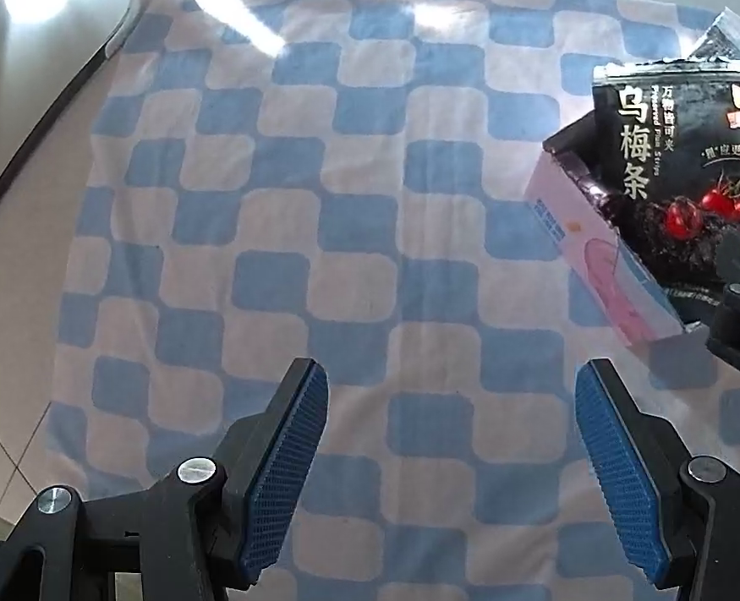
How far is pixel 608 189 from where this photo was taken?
26.5cm

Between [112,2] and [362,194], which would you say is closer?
[362,194]

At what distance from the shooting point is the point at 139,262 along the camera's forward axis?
393 mm

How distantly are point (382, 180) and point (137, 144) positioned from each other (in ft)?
0.748

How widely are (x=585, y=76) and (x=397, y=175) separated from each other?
17.8cm

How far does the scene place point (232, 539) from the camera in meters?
0.070

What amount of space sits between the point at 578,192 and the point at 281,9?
331mm

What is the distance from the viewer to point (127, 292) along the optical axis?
38.9cm

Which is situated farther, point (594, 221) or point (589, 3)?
point (589, 3)

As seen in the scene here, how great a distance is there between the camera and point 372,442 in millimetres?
342

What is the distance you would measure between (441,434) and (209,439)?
0.541 ft

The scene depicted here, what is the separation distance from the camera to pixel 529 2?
15.41 inches

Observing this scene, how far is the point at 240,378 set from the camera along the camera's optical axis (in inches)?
14.40

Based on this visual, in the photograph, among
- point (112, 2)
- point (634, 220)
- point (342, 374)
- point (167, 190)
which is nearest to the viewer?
point (634, 220)

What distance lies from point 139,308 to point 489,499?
29.2 cm

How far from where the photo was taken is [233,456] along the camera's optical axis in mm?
86

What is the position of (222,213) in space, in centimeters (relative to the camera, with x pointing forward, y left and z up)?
(39.2, 11.7, 6.5)

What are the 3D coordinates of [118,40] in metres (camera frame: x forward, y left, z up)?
(0.445, 0.271, 0.254)

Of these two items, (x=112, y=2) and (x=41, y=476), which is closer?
(x=41, y=476)

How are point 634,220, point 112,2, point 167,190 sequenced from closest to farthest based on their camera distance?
point 634,220 → point 167,190 → point 112,2

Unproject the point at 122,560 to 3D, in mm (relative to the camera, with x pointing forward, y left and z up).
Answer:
(68, 40, -41)

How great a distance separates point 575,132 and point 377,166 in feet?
0.510

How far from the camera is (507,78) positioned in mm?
381
